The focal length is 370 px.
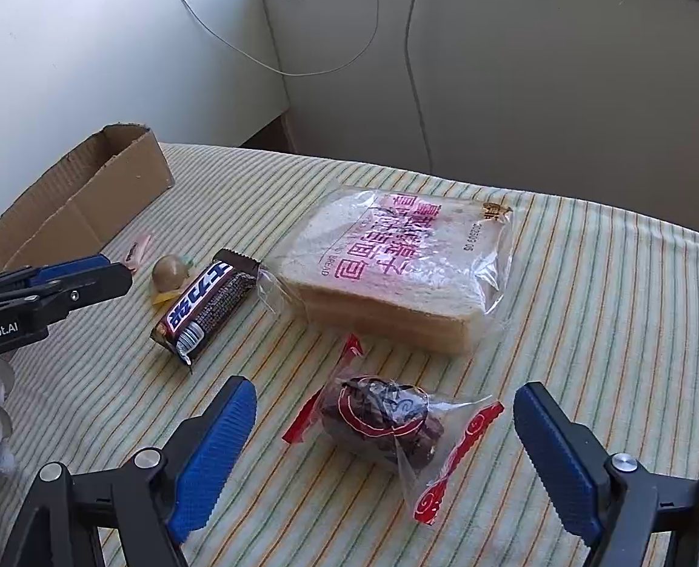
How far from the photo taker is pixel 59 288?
5.78 inches

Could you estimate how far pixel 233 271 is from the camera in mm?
211

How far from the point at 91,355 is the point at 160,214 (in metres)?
0.147

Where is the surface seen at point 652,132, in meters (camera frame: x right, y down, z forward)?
(0.431, -0.221, 0.374)

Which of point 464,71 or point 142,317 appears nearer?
point 142,317

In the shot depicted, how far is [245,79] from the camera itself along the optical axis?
0.604m

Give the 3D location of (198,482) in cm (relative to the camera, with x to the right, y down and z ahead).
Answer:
(-3.6, 4.6, 7.3)

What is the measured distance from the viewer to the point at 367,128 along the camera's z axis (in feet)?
2.157

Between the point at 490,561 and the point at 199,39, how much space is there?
70.0 centimetres

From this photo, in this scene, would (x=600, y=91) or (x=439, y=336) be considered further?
(x=600, y=91)

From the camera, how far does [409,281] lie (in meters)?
0.147

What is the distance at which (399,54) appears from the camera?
0.512 m

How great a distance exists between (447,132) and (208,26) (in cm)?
45.0

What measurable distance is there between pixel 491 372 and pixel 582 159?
0.485m

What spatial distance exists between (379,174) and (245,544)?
0.253 m

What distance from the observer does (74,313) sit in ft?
0.798

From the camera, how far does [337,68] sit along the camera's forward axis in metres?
0.589

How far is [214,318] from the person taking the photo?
0.197 meters

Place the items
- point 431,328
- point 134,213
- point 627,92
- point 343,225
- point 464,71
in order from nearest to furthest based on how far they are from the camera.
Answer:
point 431,328 → point 343,225 → point 134,213 → point 627,92 → point 464,71

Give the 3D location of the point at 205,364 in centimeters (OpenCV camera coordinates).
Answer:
(-8.0, 4.5, 19.3)

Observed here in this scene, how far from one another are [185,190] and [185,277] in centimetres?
12.9

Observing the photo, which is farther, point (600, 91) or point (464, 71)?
point (464, 71)

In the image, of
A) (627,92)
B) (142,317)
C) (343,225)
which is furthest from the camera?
(627,92)
